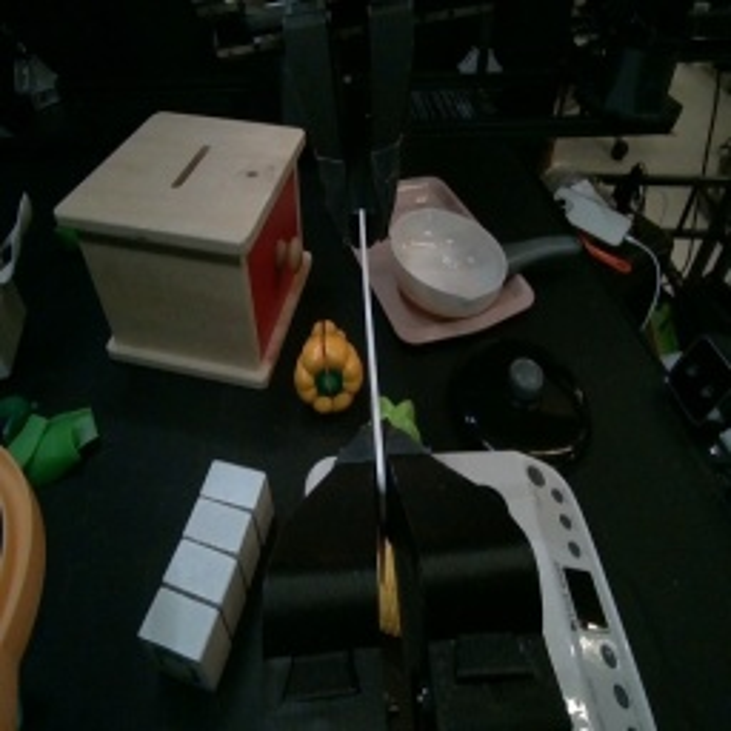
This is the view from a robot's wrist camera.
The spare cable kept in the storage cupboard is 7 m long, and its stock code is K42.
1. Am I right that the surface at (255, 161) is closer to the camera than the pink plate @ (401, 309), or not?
yep
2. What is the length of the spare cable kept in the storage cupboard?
The spare cable is 7 m long.
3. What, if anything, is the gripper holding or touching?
The gripper appears to be holding a long, thin, light-coloured rod.
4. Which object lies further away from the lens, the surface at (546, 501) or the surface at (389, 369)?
the surface at (389, 369)
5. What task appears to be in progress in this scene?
Manipulating a thin rod-like object
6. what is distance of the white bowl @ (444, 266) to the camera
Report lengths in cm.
51.3 cm
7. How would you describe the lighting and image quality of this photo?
Dim lighting, slightly soft and grainy
